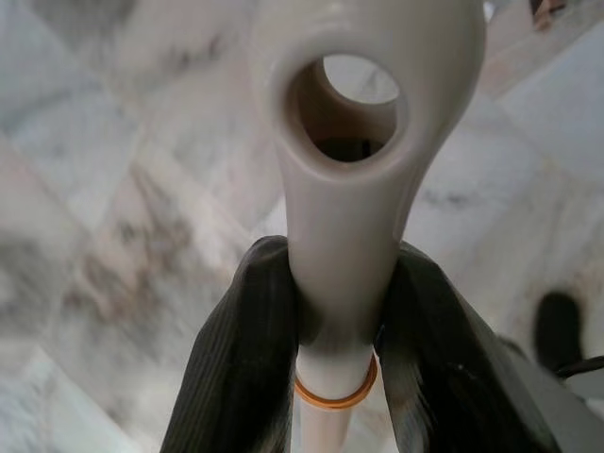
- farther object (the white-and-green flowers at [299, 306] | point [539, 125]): White-and-green flowers not visible.
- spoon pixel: Not visible.
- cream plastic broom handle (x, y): [351, 142]
